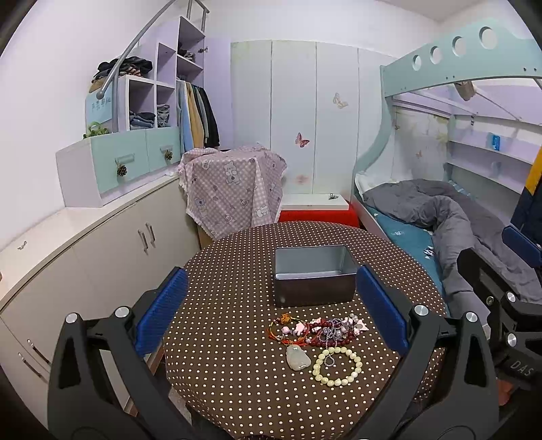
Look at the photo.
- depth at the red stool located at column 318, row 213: 5.3 feet
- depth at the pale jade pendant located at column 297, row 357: 0.8 feet
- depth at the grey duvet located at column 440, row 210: 3.1 feet
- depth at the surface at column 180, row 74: 4.6 feet
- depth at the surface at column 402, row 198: 4.4 feet
